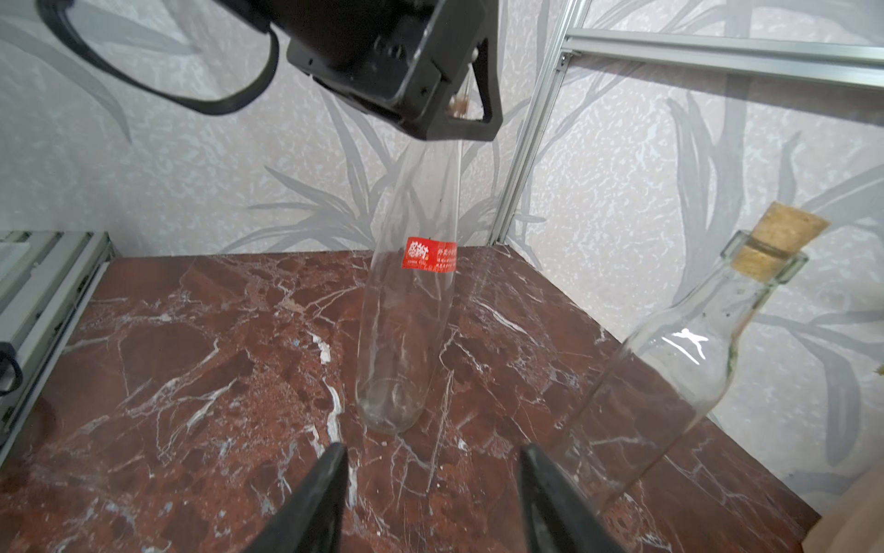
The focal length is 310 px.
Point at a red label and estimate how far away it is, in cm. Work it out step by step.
Location: (428, 254)
Edges: (405, 252), (455, 257)
Span in pixels = sqrt((455 - 405)**2 + (257 - 252)**2) = 50 px
Physical span ~ 3.6 cm
Depth = focal length * physical span / span in pixels = 310 * 3.6 / 50 = 22.3 cm
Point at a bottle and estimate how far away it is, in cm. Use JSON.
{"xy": [664, 381], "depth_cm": 18.9}
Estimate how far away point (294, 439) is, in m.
0.28
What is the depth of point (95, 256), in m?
0.42
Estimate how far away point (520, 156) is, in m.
0.68
